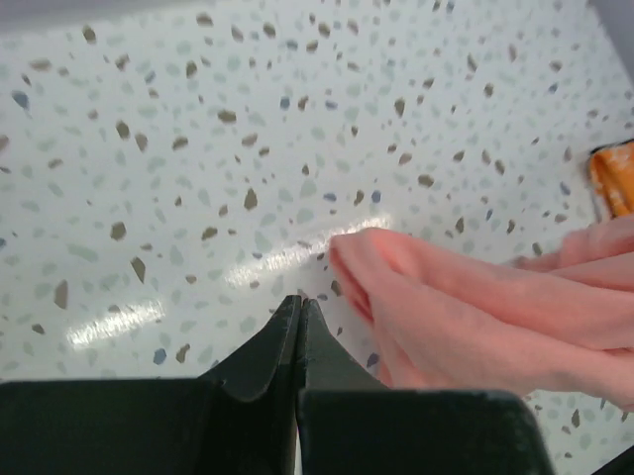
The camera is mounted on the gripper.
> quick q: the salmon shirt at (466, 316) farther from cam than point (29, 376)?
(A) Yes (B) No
(B) No
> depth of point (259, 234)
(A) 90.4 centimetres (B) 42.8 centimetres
(B) 42.8 centimetres
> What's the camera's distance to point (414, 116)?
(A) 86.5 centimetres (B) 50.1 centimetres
(B) 50.1 centimetres
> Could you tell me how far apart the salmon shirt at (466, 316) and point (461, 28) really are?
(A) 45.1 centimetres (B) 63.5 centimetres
(A) 45.1 centimetres
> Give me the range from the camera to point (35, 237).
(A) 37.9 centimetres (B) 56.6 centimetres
(A) 37.9 centimetres
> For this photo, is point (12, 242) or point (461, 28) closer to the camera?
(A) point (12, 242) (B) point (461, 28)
(A) point (12, 242)
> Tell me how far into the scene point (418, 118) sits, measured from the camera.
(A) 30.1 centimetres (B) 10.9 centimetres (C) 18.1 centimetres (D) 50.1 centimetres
(D) 50.1 centimetres
